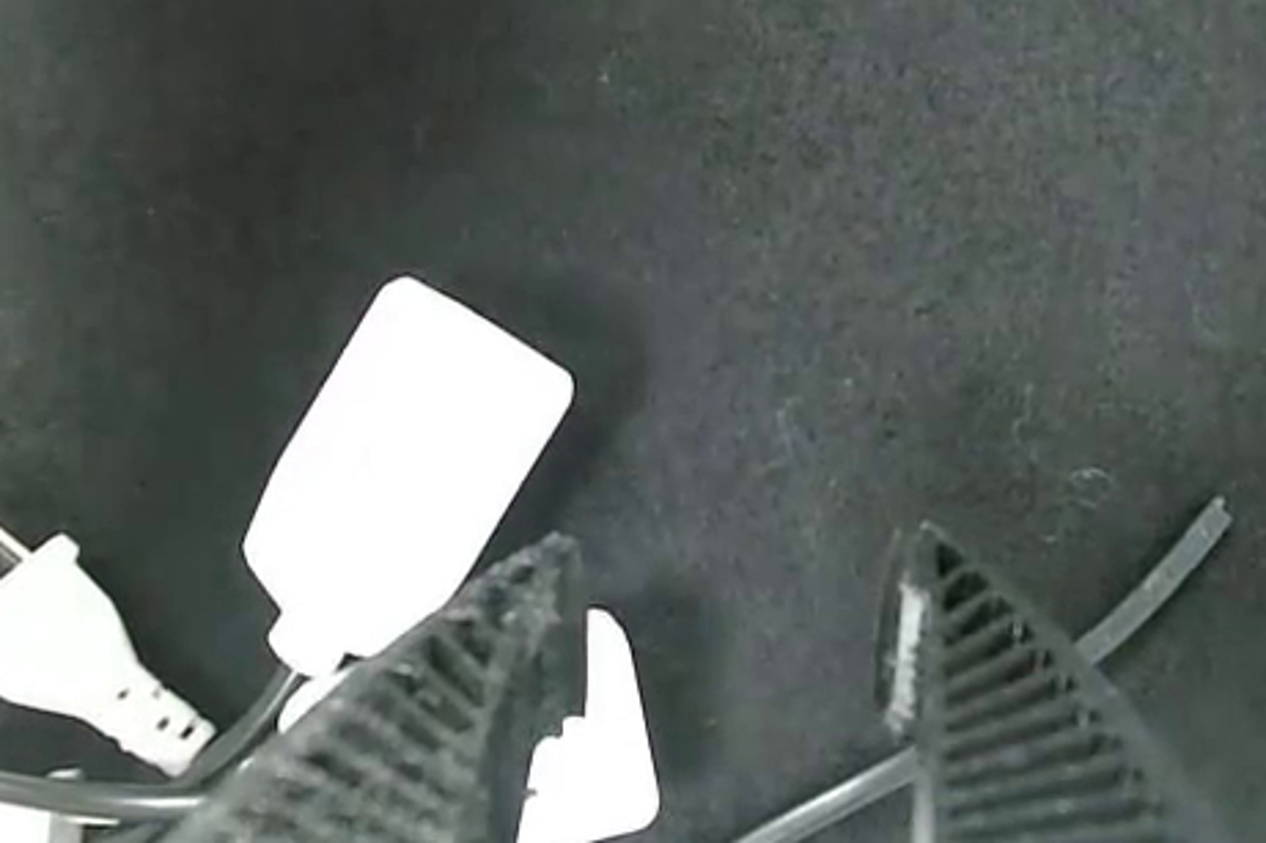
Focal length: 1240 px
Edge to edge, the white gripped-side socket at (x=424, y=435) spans 3.2 centimetres.
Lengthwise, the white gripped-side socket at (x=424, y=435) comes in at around 5.6 centimetres.
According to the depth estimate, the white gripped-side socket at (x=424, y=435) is 17.6 centimetres from the camera.
